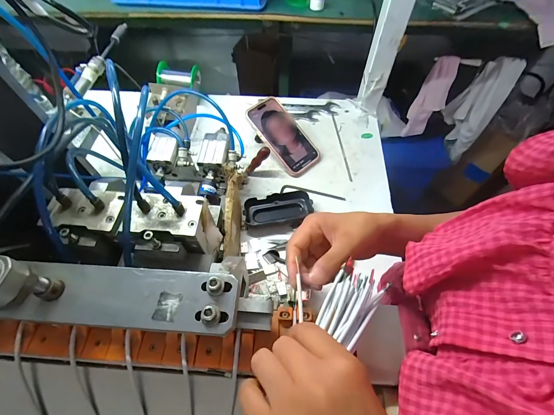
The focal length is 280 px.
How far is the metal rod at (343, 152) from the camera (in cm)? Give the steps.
Edge pixels: (332, 113), (351, 182)
Actual size across the view ≈ 14.4 cm
Size in the image = √((351 - 332)² + (182 - 113)²) = 72 px
Distance = focal length × actual size / size in the image = 280 × 14.4 / 72 = 56.0 cm
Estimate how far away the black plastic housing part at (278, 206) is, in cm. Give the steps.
Edge pixels: (244, 213), (312, 204)
Actual size across the view ≈ 11.6 cm
Size in the image = √((312 - 244)² + (213 - 204)²) = 69 px
Distance = focal length × actual size / size in the image = 280 × 11.6 / 69 = 47.1 cm
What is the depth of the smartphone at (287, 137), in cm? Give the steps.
Edge pixels: (257, 103), (308, 169)
Actual size across the view ≈ 15.7 cm
Size in the image = √((308 - 257)² + (169 - 103)²) = 83 px
Distance = focal length × actual size / size in the image = 280 × 15.7 / 83 = 53.0 cm
